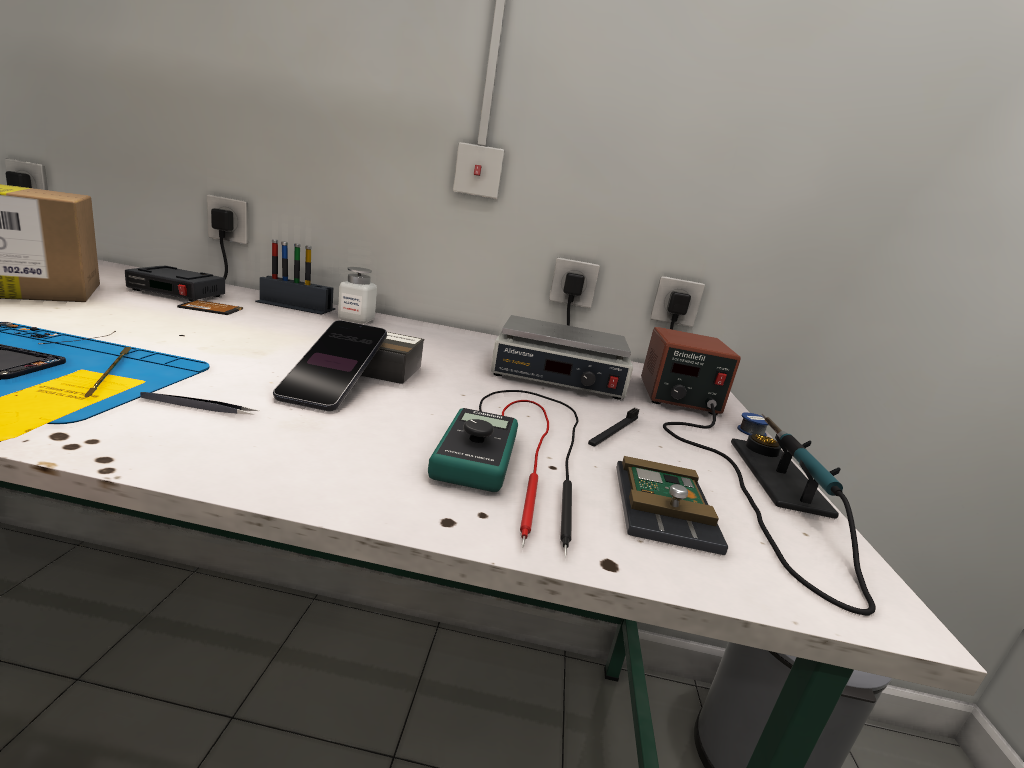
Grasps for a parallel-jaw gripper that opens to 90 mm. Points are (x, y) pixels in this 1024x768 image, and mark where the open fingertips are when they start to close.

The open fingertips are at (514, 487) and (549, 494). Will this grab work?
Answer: Yes

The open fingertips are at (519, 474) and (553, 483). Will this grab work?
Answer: No

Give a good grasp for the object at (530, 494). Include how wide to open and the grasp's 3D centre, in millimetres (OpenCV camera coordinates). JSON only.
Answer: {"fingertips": [[512, 504], [544, 511]], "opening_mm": 29, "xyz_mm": [14, 108, 440]}

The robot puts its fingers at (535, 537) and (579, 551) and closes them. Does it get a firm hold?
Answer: No

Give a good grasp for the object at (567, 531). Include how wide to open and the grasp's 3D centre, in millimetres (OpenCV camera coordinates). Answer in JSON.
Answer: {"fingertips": [[548, 512], [582, 518]], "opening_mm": 30, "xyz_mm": [46, 114, 438]}

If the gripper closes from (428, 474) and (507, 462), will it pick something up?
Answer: No

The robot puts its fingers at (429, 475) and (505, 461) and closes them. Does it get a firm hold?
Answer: No

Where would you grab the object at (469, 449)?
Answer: [[434, 443], [520, 460]]

